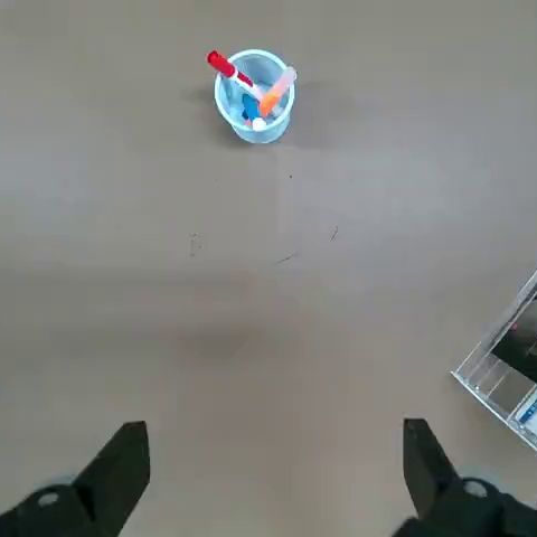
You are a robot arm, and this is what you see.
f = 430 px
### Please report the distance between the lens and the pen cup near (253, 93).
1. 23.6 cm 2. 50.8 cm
2

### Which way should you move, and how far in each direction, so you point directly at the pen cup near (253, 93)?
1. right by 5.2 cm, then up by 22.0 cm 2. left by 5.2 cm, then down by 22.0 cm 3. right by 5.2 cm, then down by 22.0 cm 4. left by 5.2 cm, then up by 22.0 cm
4

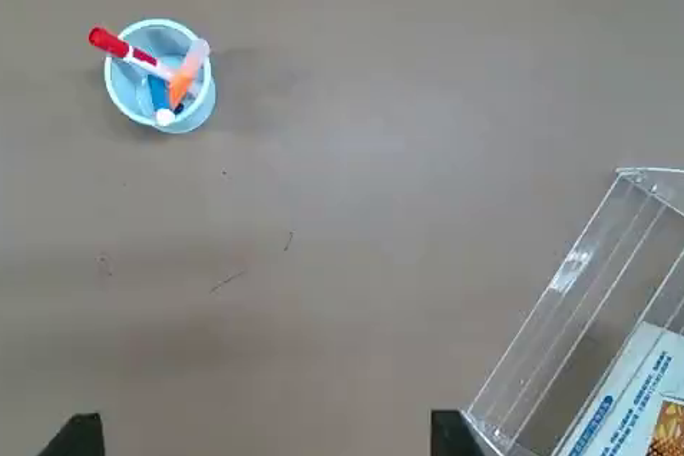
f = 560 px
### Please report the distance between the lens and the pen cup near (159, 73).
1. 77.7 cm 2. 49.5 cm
2

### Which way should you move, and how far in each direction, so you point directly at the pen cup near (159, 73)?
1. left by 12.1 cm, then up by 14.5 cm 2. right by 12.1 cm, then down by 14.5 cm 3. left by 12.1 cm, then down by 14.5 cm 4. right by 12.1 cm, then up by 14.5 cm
1

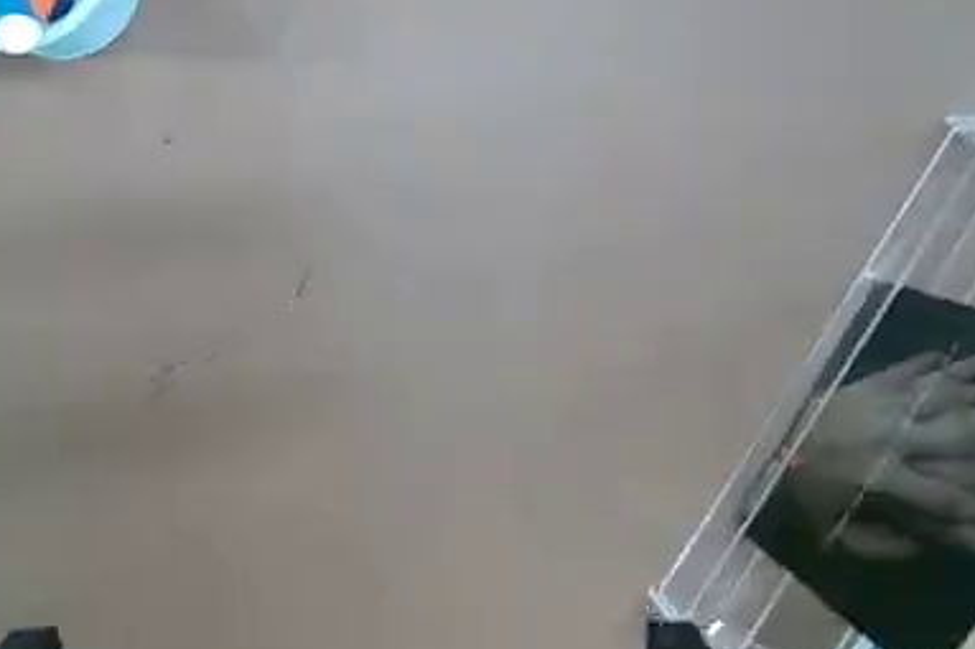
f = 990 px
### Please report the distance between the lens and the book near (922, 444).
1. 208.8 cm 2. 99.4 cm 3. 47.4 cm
3

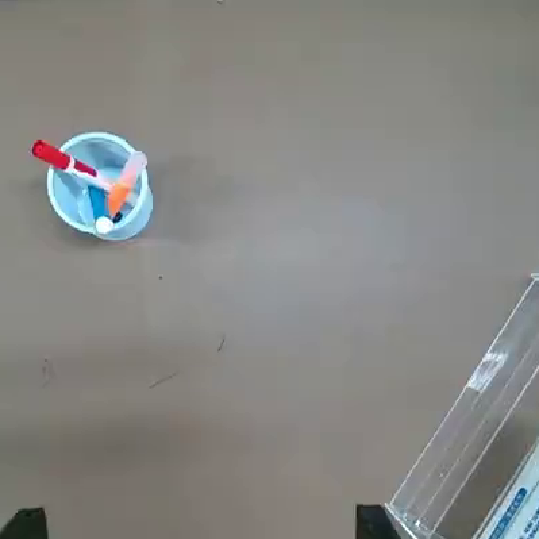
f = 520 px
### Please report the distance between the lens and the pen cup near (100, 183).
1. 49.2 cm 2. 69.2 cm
1

